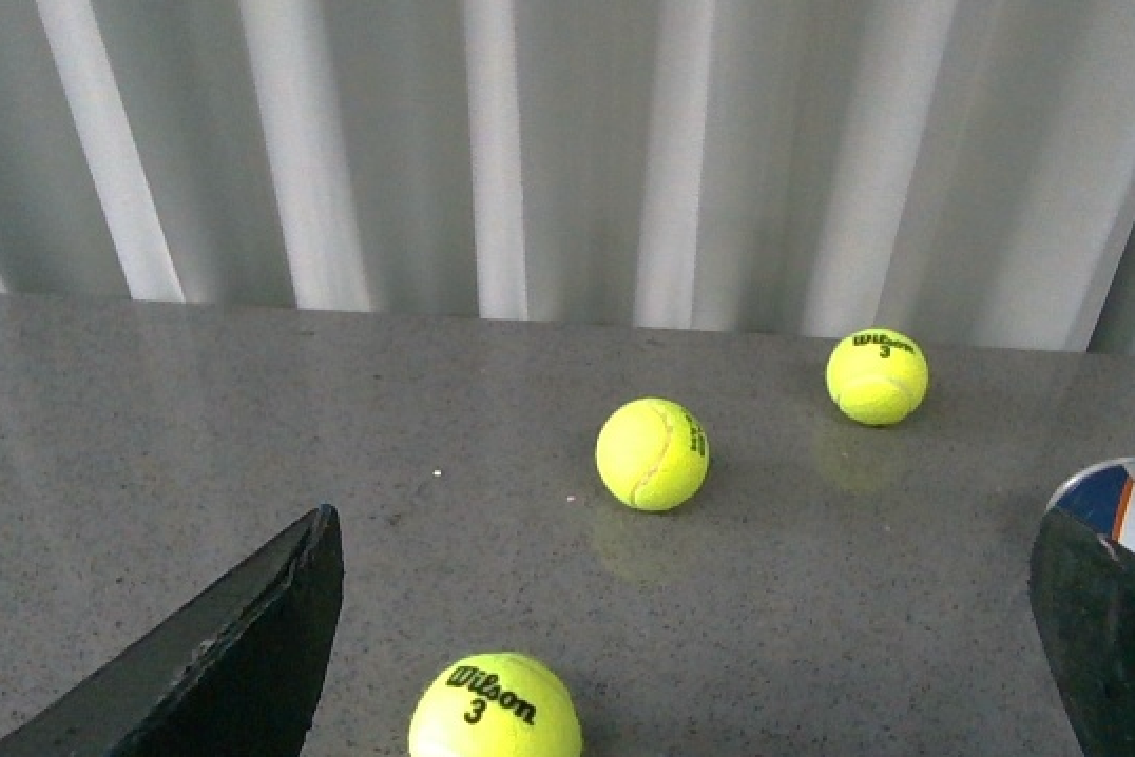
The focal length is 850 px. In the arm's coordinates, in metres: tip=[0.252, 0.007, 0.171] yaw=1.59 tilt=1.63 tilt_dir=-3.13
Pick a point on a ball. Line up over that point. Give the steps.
Ball: pixel (498, 743)
Going straight down, the gripper lands: below the picture
Offset right in the picture ~ -0.040 m
Offset up in the picture ~ 0.132 m
Picture right, in the arm's axes = (cos(yaw), sin(yaw)) = (cos(1.59), sin(1.59)) = (-0.019, 1.000)
Picture up, in the arm's axes = (-sin(yaw), cos(yaw)) = (-1.000, -0.019)
Move = offset right * picture right + offset up * picture up = -0.040 * (-0.019, 1.000) + 0.132 * (-1.000, -0.019) = (-0.131, -0.043) m
Goal = tip + move = (0.252, 0.007) + (-0.131, -0.043) = (0.121, -0.036) m
Distance to move = sqrt((-0.131)**2 + (-0.043)**2) = 0.138 m
Lined up already (within 0.02 m)? 0.138 >= 0.02, so no
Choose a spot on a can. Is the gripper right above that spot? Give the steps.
Can: pixel (1131, 500)
Going straight down, the gripper lands: below the picture
Offset right in the picture ~ 0.251 m
Offset up in the picture ~ 0.246 m
Picture right, in the arm's axes = (cos(yaw), sin(yaw)) = (cos(1.59), sin(1.59)) = (-0.019, 1.000)
Picture up, in the arm's axes = (-sin(yaw), cos(yaw)) = (-1.000, -0.019)
Move = offset right * picture right + offset up * picture up = 0.251 * (-0.019, 1.000) + 0.246 * (-1.000, -0.019) = (-0.251, 0.246) m
Goal = tip + move = (0.252, 0.007) + (-0.251, 0.246) = (0.001, 0.253) m
Distance to move = sqrt((-0.251)**2 + 0.246**2) = 0.351 m
Lined up (within 0.02 m)? 0.351 >= 0.02, so no
